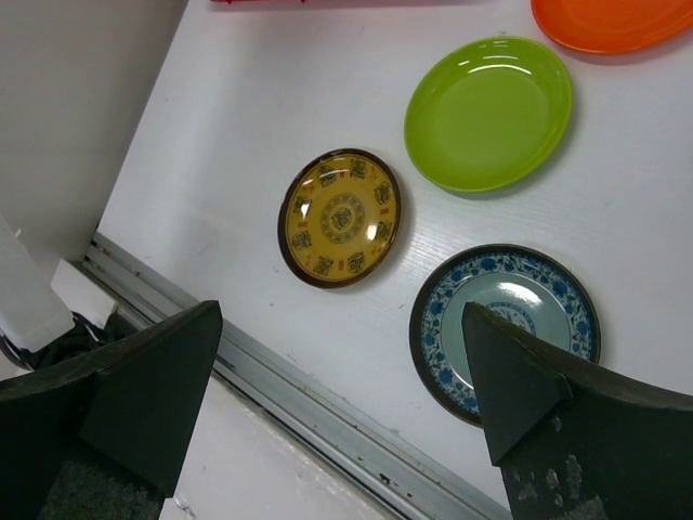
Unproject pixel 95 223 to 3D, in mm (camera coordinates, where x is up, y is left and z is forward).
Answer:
(58, 454, 735)

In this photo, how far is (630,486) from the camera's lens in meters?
0.061

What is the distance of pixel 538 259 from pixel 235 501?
1.299ft

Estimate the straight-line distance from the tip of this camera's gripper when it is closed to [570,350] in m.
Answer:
0.254

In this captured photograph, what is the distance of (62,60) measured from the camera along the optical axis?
2.039 ft

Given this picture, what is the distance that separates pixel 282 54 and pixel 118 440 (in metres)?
0.553

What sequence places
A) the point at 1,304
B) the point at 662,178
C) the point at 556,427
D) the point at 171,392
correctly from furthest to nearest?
the point at 1,304 → the point at 662,178 → the point at 171,392 → the point at 556,427

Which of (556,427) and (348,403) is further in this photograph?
(348,403)

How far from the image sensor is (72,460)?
0.073 meters

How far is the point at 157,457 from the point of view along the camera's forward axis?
4.07 inches

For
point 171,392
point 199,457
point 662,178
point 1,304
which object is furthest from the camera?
point 199,457

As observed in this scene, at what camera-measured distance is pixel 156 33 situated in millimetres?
705

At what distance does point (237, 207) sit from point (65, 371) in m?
0.472

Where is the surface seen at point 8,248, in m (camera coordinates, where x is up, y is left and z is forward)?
(0.008, 0.328, 0.396)

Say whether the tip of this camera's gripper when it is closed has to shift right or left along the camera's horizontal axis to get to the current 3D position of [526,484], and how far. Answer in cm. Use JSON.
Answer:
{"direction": "right", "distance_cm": 4.4}

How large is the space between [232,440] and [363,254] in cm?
25.5

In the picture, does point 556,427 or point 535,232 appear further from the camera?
point 535,232

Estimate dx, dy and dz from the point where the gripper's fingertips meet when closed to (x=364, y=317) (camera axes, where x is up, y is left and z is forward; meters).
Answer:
(-0.041, -0.014, 0.274)

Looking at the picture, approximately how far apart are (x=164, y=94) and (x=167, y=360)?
0.676 meters

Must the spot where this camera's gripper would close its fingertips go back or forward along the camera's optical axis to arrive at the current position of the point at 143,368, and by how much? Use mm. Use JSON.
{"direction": "back", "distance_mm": 52}

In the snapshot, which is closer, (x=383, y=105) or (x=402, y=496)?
(x=402, y=496)

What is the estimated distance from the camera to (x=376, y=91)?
46.5 cm

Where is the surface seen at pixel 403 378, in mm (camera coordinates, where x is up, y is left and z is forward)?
(-112, -44, 393)

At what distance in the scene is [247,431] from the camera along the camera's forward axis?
0.462 metres

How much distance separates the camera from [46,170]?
65.3 centimetres

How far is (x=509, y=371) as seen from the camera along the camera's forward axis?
10.4 centimetres

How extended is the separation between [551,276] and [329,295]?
0.709 feet
